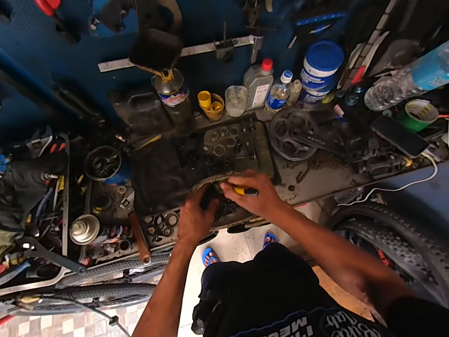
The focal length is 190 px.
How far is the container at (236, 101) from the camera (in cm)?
65.3
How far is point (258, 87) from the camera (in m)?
0.59
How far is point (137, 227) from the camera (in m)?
0.55
